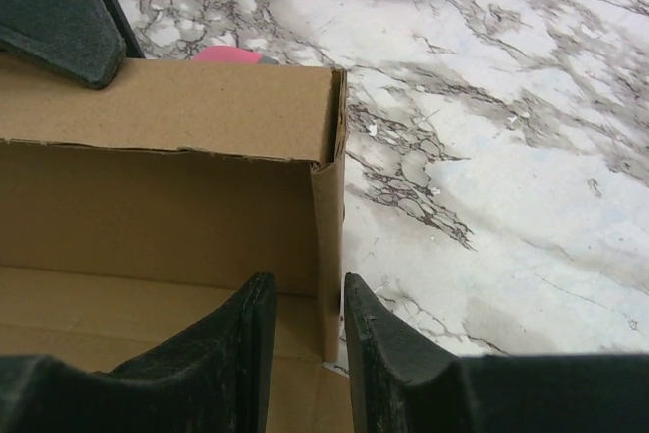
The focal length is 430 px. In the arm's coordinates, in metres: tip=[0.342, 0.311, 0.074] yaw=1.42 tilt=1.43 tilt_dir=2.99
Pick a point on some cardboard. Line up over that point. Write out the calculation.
Cardboard: at (100, 205)
Where the gripper would land: (308, 283)
Gap right in the image ≈ -0.071 m
Gap up in the image ≈ 0.022 m
Image right, in the arm's axes = (cos(yaw), sin(yaw)) = (cos(1.42), sin(1.42)) = (0.150, 0.989)
Image up, in the arm's axes = (-sin(yaw), cos(yaw)) = (-0.989, 0.150)
Move = gap right * image right + gap up * image up = -0.071 * (0.150, 0.989) + 0.022 * (-0.989, 0.150) = (-0.032, -0.067) m
Goal = tip + move = (0.342, 0.311) + (-0.032, -0.067) = (0.310, 0.244) m
Distance to move = sqrt((-0.032)^2 + (-0.067)^2) = 0.074 m
Lined up already (within 0.02 m)? 0.074 >= 0.02, so no
